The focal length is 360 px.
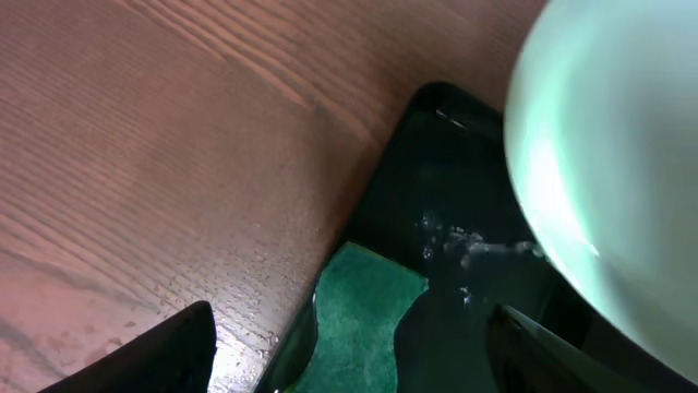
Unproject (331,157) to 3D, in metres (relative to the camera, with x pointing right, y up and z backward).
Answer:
(-0.016, 0.030, -0.273)

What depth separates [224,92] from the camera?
0.268 meters

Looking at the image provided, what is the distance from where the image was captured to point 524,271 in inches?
11.09

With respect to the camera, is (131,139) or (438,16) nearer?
(131,139)

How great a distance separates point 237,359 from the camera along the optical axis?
0.248 metres

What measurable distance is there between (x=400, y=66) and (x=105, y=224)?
25.2cm

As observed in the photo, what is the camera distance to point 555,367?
2.55 inches

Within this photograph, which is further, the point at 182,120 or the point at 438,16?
the point at 438,16

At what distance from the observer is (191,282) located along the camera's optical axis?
0.250 metres

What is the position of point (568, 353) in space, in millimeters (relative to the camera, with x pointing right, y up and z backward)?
(41, -30, -67)

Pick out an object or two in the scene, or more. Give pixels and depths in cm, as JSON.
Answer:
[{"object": "green sponge", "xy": [360, 318], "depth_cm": 23.3}, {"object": "small rectangular black tray", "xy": [436, 143], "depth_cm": 28.4}]

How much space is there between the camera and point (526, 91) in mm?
135

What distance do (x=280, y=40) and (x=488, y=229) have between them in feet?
0.729

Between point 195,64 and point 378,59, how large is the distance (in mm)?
142

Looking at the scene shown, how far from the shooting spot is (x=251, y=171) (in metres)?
0.264

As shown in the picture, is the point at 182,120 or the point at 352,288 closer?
the point at 352,288

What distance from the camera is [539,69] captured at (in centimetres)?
13.2

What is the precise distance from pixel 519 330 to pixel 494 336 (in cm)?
1.5
